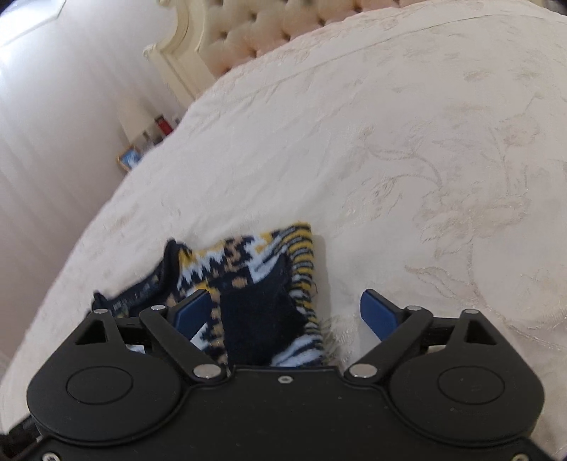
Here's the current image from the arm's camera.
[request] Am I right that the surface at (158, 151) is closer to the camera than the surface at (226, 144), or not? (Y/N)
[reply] N
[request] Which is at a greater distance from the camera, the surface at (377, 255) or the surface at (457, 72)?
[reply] the surface at (457, 72)
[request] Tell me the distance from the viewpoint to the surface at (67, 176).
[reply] around 103.6 centimetres
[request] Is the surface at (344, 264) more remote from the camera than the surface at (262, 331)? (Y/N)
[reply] Y
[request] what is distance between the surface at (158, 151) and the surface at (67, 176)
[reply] around 82.5 centimetres
